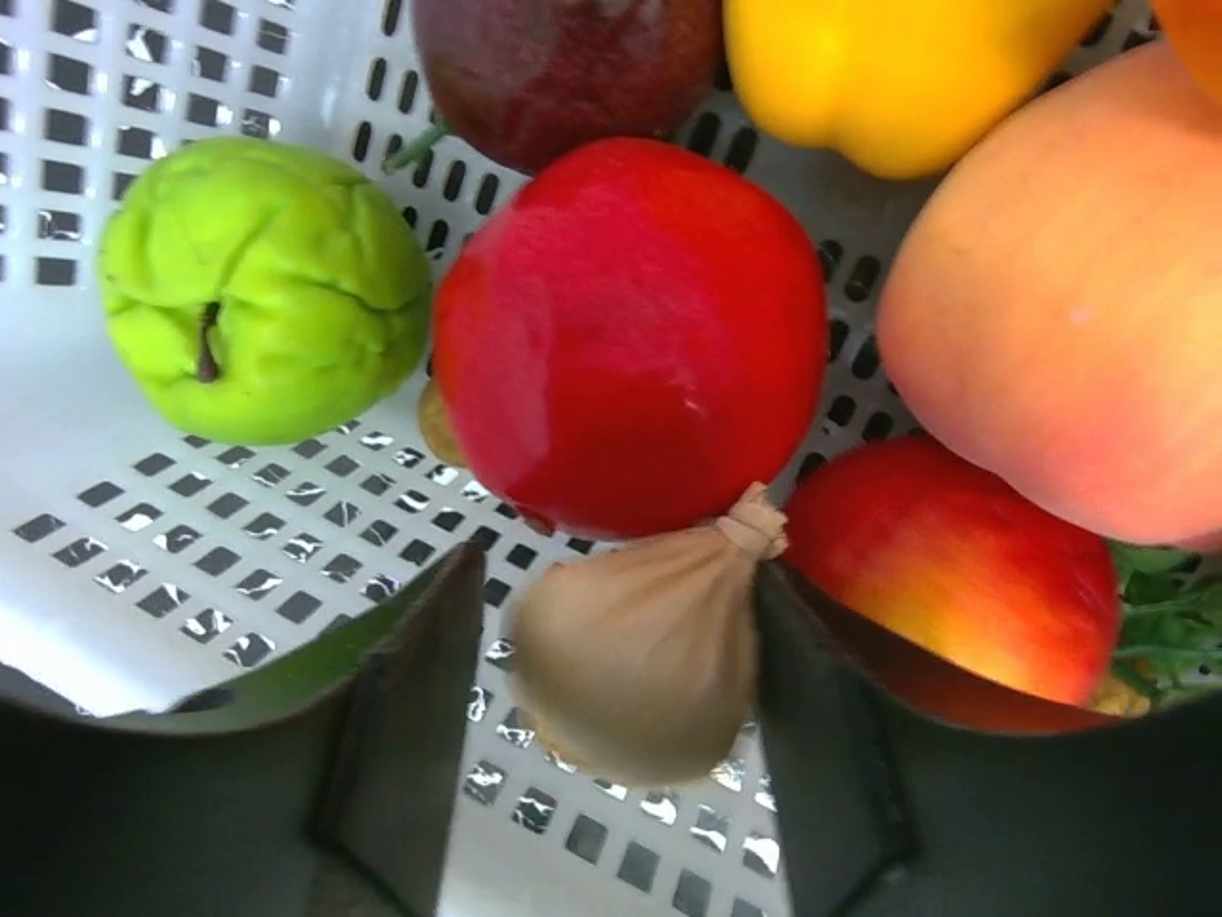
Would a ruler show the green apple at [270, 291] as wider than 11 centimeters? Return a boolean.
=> False
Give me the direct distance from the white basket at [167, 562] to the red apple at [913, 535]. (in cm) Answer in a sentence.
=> From the white basket at [167, 562] to the red apple at [913, 535] it is 14.0 centimeters.
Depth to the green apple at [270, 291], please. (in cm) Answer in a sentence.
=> Relative to the camera, the green apple at [270, 291] sits at a depth of 14.3 centimeters.
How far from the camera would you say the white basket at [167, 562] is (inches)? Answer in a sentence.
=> Measured from the camera, the white basket at [167, 562] is 5.8 inches away.
